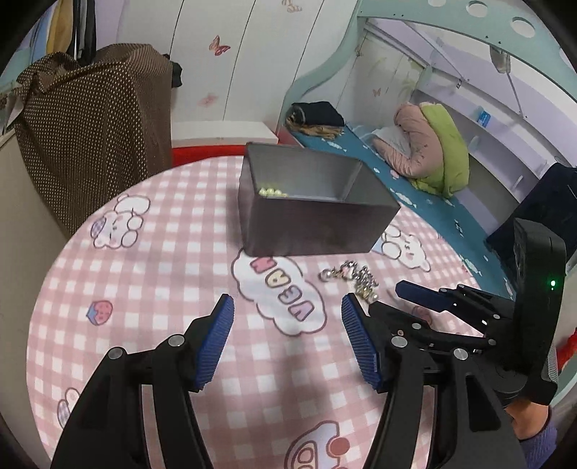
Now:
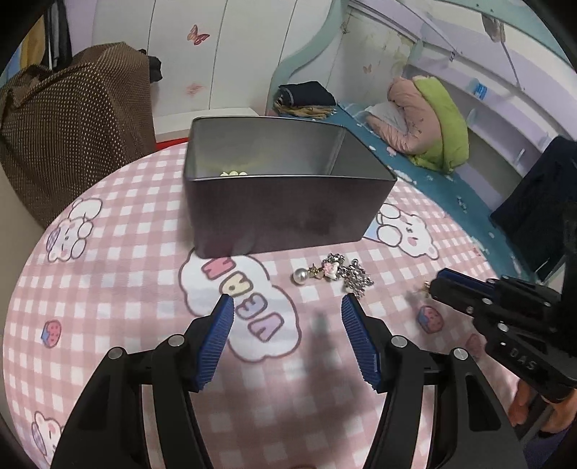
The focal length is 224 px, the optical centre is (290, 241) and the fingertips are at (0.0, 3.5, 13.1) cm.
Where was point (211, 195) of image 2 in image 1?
[262, 210]
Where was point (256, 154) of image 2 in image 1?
[291, 177]
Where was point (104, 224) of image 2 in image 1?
[155, 220]
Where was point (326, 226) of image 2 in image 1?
[343, 240]
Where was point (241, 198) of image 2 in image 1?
[282, 214]
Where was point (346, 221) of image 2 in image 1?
[358, 238]
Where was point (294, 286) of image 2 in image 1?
[321, 282]
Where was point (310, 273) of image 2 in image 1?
[332, 273]
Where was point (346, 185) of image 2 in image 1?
[360, 211]
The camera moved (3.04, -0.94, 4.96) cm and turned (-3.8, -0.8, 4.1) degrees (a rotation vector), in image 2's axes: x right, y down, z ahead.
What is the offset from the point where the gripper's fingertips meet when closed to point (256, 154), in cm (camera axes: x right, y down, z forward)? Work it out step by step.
Same point in image 1: (291, 177)
Lens distortion: small
Corrected for the turn = (291, 177) rotated by (3.8, 0.8, -4.1) degrees = (289, 161)
Parallax in x = 289 - 256 = 33 px
Pixels from centre = 289 - 290 = -1 px
Depth = (focal length * move right - pixels from centre * move ahead) / parallax = (224 * 3.04 - (-1) * 4.96) / 33 = (680.96 - (-4.96)) / 33 = 685.92 / 33 = 20.8 cm
Right of the camera ~ -3.3 cm
Down from the camera ~ -8.6 cm
From the fingertips = (right, down, depth) - fingertips = (-3.3, -8.6, 20.8) - (0.0, 3.5, 13.1) = (-3.3, -12.1, 7.7) cm
Between the fingers? no
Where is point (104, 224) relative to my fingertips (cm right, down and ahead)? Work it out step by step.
Same point in image 1: (155, 220)
Lens distortion: too large to triangulate
Estimated depth ~ 14.9 cm
Right of the camera ~ -16.6 cm
Down from the camera ~ -1.5 cm
From the fingertips = (right, down, depth) - fingertips = (-16.6, -1.5, 14.9) - (0.0, 3.5, 13.1) = (-16.6, -5.0, 1.8) cm
Between the fingers? no
